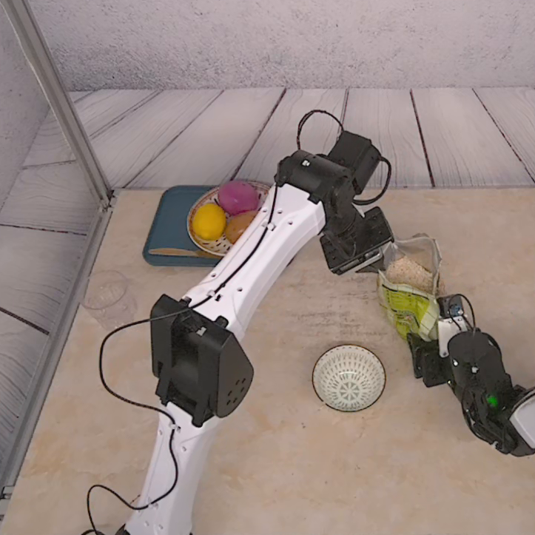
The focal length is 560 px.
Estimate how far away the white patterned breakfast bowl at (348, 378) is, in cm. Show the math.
Edges: (322, 403), (374, 352)
Physical size ≈ 11.8 cm
Apparent size = sqrt((374 - 322)^2 + (403 - 352)^2) = 73 px
Depth = focal length * physical size / apparent size = 560 * 11.8 / 73 = 90.5 cm
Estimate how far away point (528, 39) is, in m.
1.00
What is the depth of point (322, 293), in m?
1.07
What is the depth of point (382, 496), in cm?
83.2
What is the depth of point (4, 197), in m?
0.92
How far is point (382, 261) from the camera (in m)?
0.80
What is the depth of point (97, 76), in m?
1.06
